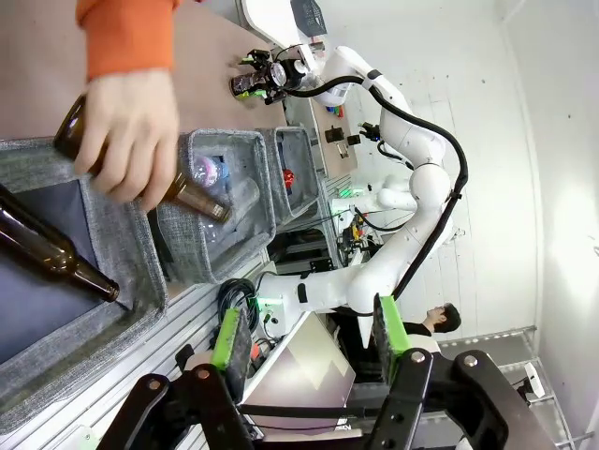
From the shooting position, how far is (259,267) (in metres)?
1.08

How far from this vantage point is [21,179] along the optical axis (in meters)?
0.27

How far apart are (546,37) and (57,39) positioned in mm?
3199

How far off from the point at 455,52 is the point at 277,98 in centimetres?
294.9

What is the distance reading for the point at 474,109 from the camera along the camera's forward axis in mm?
2969

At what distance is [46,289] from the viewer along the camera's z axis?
0.30 m

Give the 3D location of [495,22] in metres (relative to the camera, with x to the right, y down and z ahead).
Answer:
(2.007, -2.138, 2.603)

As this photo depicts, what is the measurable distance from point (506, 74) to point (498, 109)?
390 millimetres

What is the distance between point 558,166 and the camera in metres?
2.38

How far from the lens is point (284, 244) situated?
2.48 m

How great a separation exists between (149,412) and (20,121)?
1.242ft

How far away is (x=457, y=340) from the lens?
3.63 metres

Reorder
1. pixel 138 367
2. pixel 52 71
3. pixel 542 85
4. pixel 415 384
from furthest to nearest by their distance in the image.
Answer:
pixel 542 85, pixel 138 367, pixel 52 71, pixel 415 384

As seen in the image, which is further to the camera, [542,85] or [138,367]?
[542,85]

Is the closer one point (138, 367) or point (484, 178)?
point (138, 367)

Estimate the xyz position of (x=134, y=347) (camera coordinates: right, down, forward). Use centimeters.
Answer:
(-30.9, 21.8, 55.5)

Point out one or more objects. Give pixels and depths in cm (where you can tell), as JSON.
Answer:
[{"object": "grey fabric basket", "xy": [123, 247], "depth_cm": 39.4}, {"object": "brown glass bottle", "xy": [191, 195]}]

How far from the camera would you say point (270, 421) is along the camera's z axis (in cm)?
80.0
